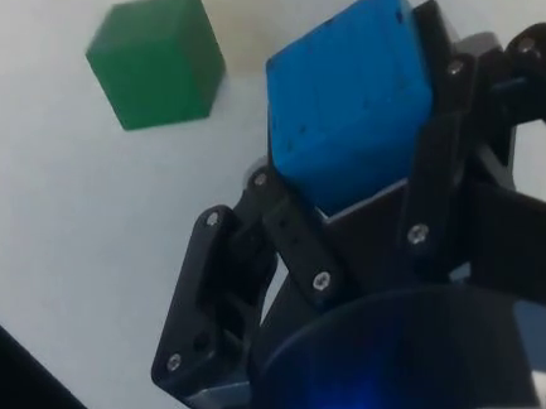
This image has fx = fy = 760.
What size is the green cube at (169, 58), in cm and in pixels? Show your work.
Actual size ≈ 6.9 cm
Endpoints: (96, 75), (219, 48)
Size in pixels = √((219 − 96)² + (75 − 48)²) = 126 px
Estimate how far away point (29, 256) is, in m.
0.57
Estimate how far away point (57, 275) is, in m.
0.58
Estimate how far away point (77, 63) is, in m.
0.44
